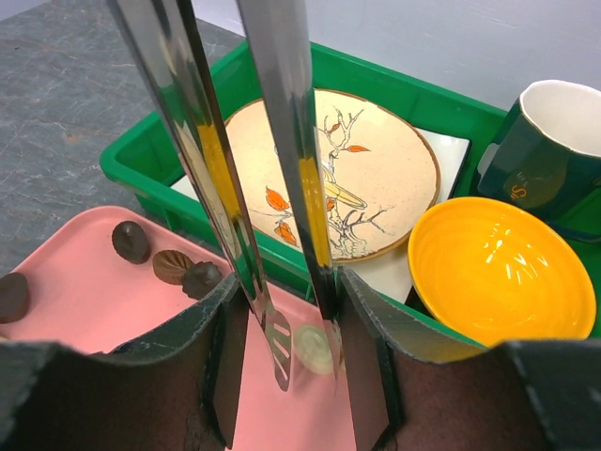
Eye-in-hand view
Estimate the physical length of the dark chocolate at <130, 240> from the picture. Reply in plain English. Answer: 3.6 cm or so.
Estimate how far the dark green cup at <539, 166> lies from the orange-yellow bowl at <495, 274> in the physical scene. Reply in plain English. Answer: It's about 8.3 cm.
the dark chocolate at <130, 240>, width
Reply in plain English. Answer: Just about 2.5 cm.
